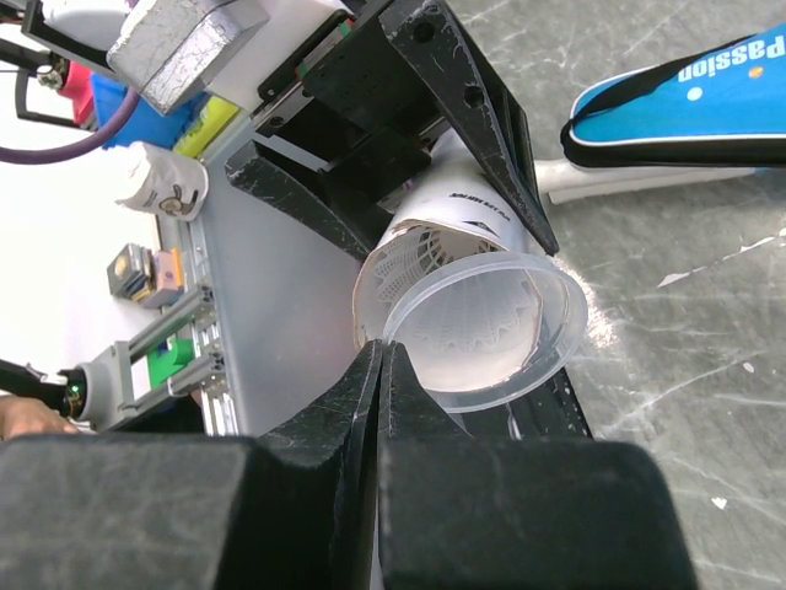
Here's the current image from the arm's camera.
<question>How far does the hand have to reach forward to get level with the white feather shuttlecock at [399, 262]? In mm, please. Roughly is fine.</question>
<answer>43 millimeters</answer>
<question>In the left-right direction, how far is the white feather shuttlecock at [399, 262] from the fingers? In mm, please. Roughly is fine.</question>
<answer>4 millimeters to the right</answer>
